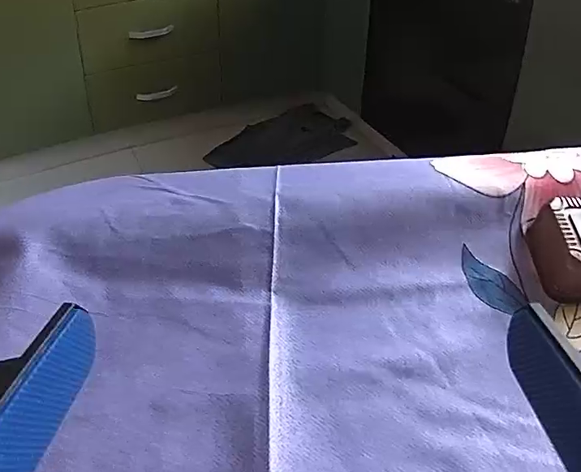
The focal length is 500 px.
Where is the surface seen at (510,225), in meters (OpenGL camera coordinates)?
(0.140, 0.004, -0.297)

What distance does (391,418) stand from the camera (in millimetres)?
209

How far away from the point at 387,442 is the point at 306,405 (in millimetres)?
39

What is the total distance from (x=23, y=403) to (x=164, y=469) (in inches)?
4.96

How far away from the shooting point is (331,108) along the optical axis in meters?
1.84

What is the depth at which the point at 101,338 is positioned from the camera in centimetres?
23.2

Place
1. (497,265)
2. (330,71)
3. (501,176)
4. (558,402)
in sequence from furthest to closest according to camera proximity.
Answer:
(330,71)
(501,176)
(497,265)
(558,402)

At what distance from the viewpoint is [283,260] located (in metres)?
0.27

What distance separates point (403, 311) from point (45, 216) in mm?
206

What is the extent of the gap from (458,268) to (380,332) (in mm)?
68

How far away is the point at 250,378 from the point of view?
22.4 cm

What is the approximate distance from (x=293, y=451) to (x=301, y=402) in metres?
0.03

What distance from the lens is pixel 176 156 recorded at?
5.373 feet

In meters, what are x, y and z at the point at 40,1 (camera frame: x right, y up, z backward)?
(-0.751, 0.673, -1.230)

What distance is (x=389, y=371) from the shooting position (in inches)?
9.00

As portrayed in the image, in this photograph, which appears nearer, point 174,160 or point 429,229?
point 429,229

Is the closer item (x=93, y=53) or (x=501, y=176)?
(x=501, y=176)

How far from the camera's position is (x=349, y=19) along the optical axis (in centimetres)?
154.2

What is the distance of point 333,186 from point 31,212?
0.18 m

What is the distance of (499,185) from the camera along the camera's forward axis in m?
0.30

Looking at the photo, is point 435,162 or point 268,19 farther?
point 268,19

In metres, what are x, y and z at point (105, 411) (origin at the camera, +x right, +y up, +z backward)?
(-0.082, -0.081, -0.205)

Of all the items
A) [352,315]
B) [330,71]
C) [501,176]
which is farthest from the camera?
[330,71]
